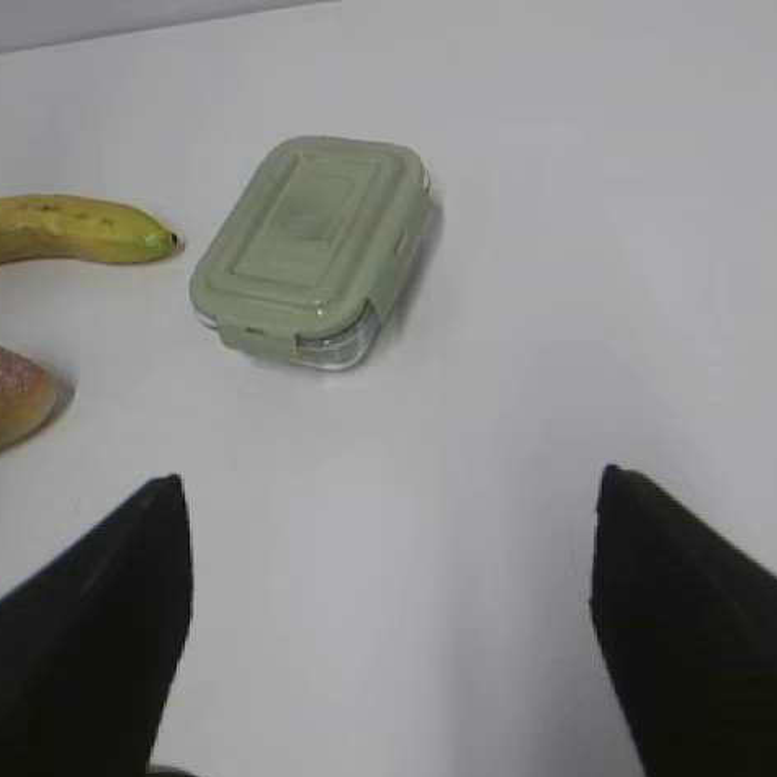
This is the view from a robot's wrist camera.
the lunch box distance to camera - 420 mm
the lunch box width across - 106 mm
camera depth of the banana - 512 mm
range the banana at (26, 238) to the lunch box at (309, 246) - 211 mm
